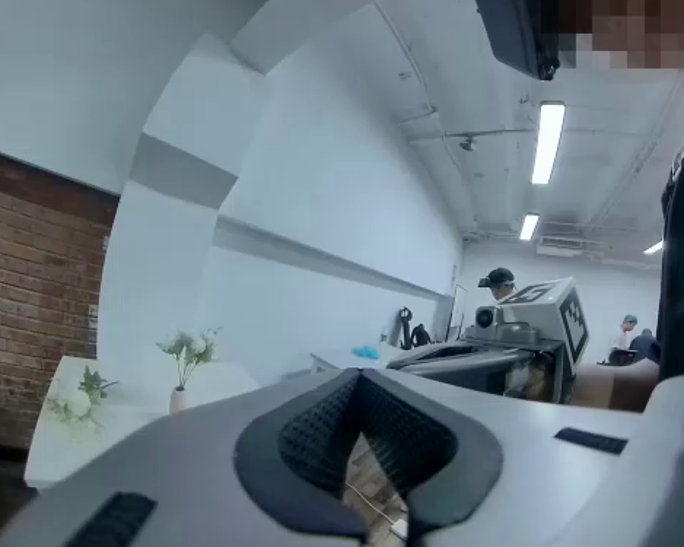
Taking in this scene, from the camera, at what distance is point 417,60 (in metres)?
1.377

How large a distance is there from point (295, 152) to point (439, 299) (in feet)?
13.455

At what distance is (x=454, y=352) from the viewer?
182mm

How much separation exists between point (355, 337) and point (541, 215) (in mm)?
4243

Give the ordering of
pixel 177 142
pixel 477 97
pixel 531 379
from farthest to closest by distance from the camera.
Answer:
pixel 477 97, pixel 177 142, pixel 531 379

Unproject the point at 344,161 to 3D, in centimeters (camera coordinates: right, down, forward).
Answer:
(1.4, -88.1, 161.6)

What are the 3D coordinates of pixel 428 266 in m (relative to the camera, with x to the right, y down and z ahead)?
(1.314, -0.106, 3.234)

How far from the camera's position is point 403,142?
225.7 centimetres

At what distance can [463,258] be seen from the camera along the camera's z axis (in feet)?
16.148

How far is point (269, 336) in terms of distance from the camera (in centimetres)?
150.2

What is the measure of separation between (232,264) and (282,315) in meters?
0.523

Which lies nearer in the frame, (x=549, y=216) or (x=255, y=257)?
(x=255, y=257)

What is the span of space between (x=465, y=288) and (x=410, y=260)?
2843 mm

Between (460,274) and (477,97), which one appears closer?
(477,97)

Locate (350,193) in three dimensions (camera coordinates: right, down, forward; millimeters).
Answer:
(66, -647, 1714)

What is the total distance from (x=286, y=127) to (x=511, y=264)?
17.467ft

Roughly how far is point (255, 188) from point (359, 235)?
38.73 inches

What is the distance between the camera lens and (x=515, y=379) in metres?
0.124

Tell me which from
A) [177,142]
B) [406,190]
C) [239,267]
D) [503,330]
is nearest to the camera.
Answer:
[503,330]

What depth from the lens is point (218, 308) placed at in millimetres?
1208

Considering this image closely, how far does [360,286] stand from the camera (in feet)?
7.348

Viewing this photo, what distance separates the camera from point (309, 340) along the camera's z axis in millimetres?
1808
